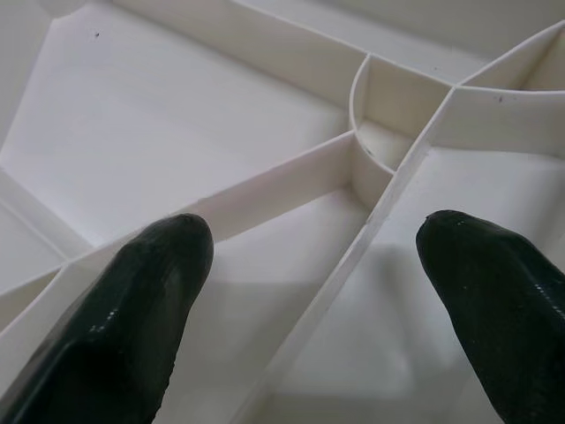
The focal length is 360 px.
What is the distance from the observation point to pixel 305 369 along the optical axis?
104 millimetres

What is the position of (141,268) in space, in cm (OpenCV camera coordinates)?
(-2.7, 1.0, 6.5)

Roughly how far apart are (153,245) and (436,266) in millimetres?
68

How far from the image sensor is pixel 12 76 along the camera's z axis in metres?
0.197

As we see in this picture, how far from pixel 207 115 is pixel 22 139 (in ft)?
0.336

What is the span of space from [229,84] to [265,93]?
2.0 cm

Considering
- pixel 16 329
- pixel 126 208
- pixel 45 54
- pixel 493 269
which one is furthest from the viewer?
pixel 45 54

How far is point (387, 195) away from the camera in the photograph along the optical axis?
11.2 centimetres

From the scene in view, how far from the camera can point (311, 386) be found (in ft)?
0.335

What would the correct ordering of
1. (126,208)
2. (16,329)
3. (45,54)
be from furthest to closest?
1. (45,54)
2. (126,208)
3. (16,329)

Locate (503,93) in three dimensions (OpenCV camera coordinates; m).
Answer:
(0.066, -0.036, 0.108)

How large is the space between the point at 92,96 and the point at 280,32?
0.104 m

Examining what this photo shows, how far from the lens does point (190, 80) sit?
169 mm

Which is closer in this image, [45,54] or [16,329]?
[16,329]

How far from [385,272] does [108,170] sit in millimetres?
124

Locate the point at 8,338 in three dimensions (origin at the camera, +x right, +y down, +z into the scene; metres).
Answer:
(-0.076, 0.034, 0.097)

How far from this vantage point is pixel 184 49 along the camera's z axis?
17.8 cm

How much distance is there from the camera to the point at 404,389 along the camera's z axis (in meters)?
0.099

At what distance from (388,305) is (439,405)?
29 millimetres

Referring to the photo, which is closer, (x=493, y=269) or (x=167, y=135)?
(x=493, y=269)

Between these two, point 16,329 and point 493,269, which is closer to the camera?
point 493,269

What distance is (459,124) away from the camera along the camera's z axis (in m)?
0.118

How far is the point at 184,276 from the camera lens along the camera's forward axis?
0.077m
